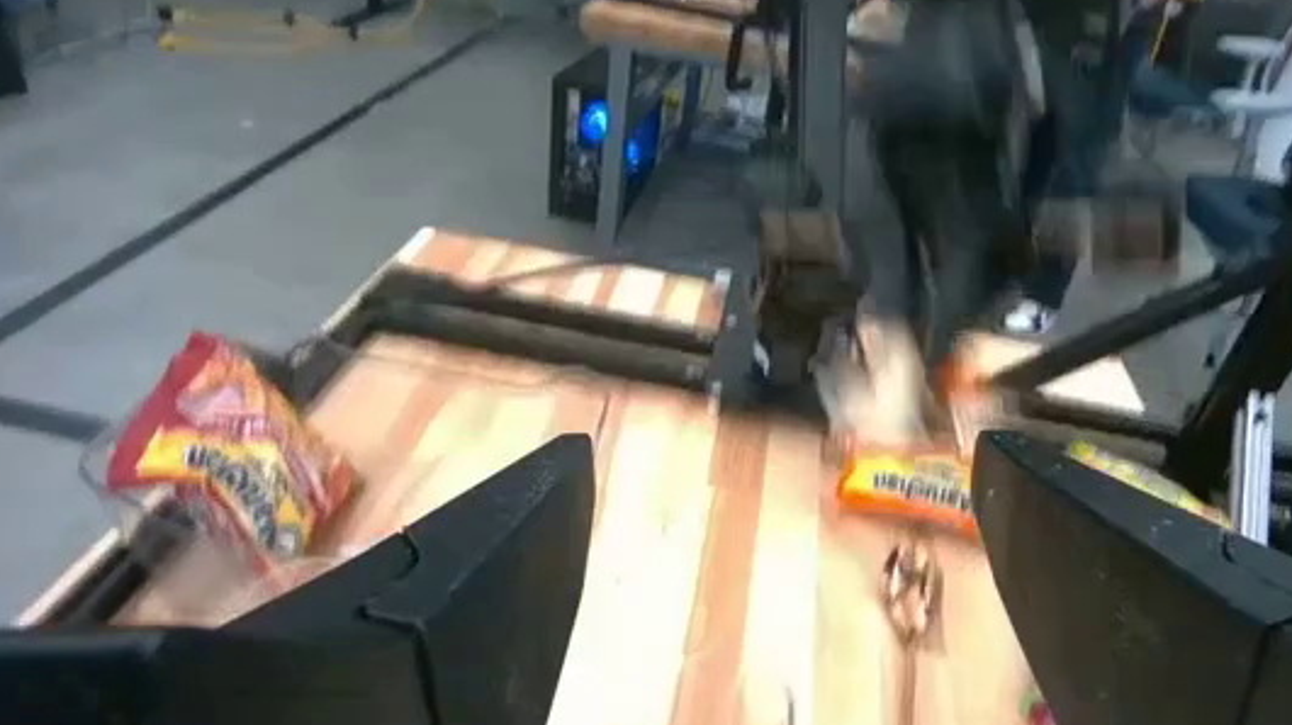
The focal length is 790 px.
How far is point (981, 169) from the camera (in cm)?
31.1
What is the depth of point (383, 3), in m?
4.401
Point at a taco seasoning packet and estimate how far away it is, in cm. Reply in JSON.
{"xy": [220, 444], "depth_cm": 44.6}
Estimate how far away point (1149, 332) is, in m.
0.605
